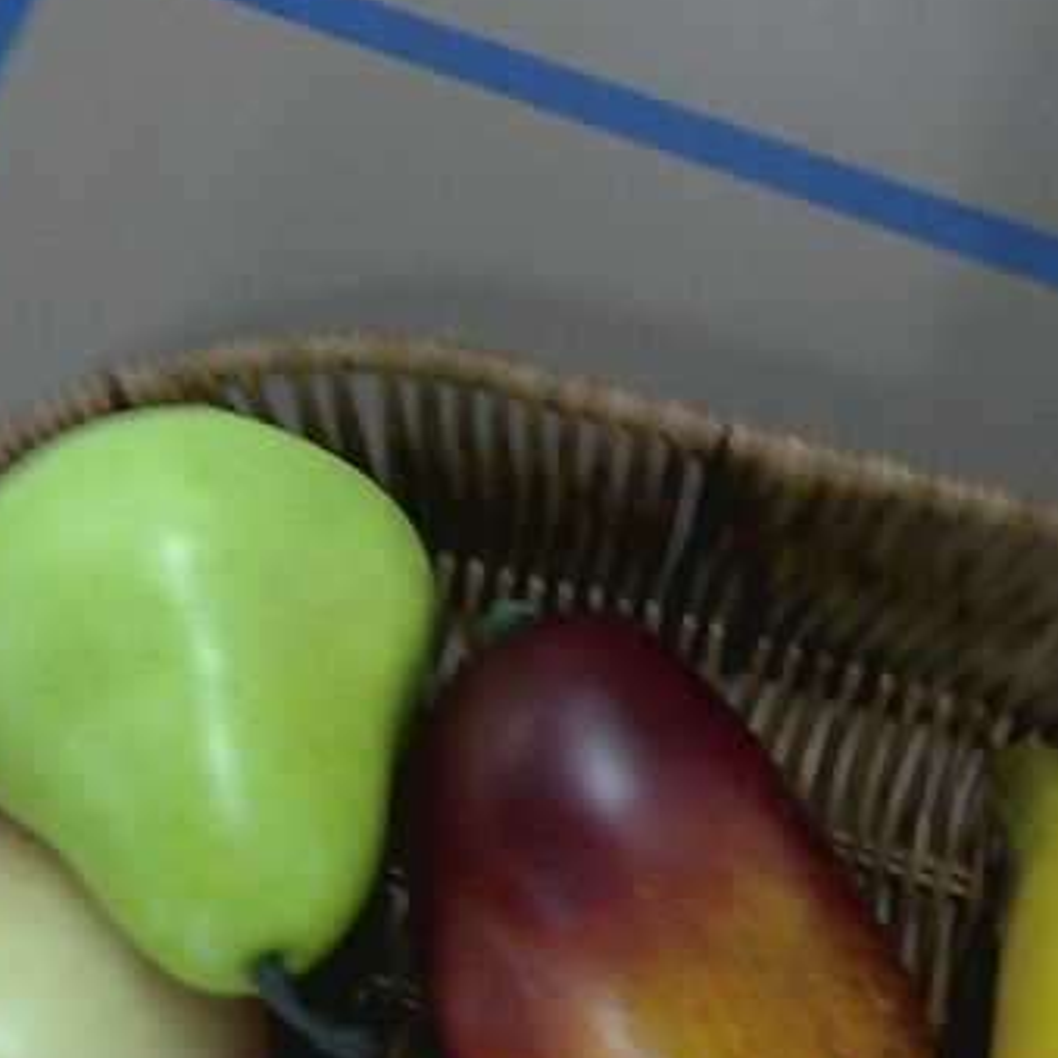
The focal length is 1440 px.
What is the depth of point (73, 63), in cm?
29.3
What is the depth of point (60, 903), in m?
0.214
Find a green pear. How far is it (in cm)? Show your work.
Pixel: (266, 591)
Edge pixels: (8, 475), (381, 834)
Span in the image = √((381 − 8)² + (834 − 475)²) = 518 px
Actual span ≈ 8.0 cm
Distance = focal length × actual span / span in the image = 1440 × 8.0 / 518 = 22.2 cm
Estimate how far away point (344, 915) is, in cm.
20.1
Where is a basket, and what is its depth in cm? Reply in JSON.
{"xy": [897, 616], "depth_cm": 25.4}
